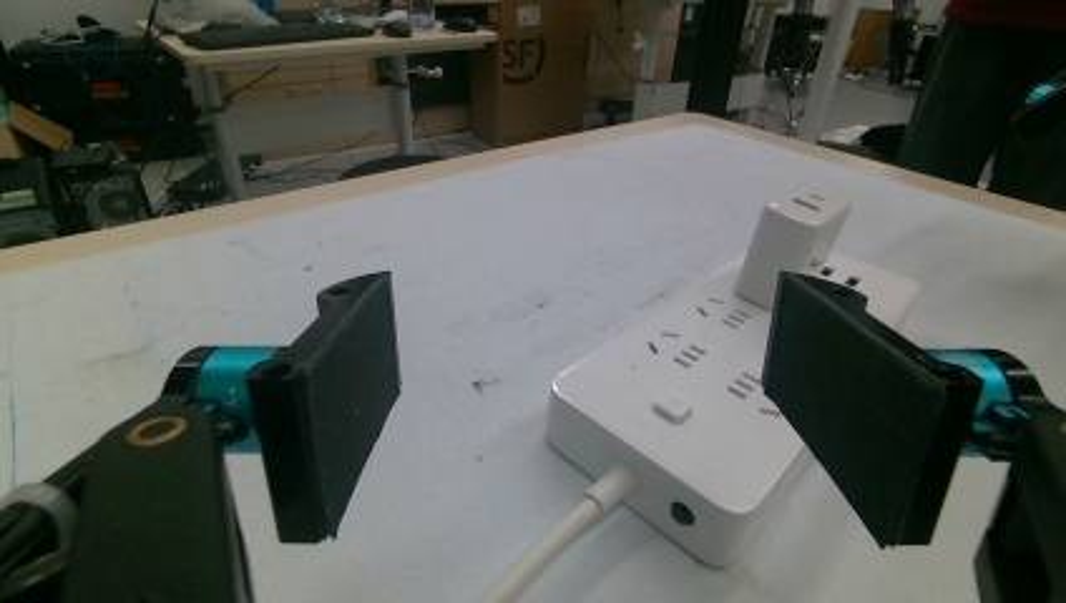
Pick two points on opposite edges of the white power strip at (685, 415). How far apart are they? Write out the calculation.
True size ≈ 9.5 cm
Endpoints: (631, 331), (758, 527)
Apparent size = sqrt((758 - 631)^2 + (527 - 331)^2) = 234 px
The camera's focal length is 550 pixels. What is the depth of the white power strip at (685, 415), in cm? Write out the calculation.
Distance = focal length * true size / apparent size = 550 * 9.5 / 234 = 22.3 cm
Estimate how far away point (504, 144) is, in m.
2.725
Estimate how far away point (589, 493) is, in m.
0.188
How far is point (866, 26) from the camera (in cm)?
297.3
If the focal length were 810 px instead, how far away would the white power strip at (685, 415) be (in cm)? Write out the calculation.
Distance = focal length * true size / apparent size = 810 * 9.5 / 234 = 32.9 cm
